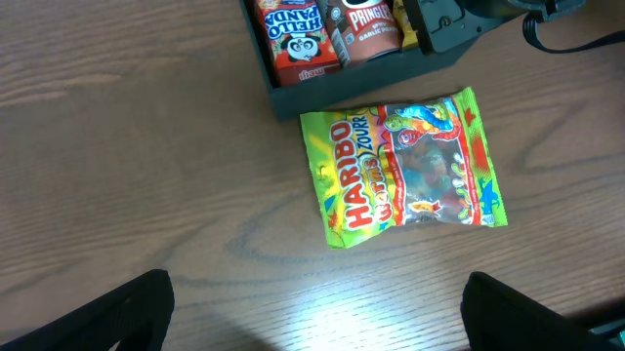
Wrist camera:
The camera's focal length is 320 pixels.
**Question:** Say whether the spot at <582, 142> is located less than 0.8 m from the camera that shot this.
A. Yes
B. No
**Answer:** A.

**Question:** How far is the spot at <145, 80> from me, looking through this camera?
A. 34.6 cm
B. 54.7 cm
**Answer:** A.

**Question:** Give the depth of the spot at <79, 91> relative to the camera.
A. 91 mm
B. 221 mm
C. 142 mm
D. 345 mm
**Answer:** D.

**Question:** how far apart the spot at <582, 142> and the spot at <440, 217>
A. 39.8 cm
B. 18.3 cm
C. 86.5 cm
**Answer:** B.

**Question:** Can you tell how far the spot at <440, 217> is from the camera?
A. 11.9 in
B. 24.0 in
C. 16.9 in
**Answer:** A.

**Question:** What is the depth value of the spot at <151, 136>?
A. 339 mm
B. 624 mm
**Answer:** A.

